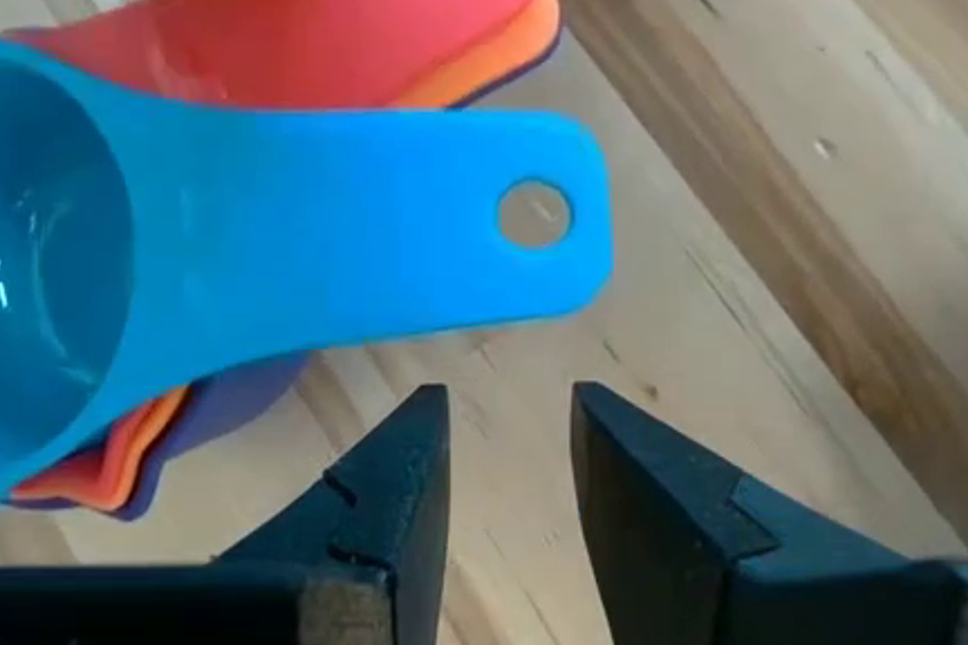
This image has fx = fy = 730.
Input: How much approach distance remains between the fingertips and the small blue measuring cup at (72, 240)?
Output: 46 mm
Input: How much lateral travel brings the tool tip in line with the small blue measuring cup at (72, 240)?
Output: 87 mm to the left
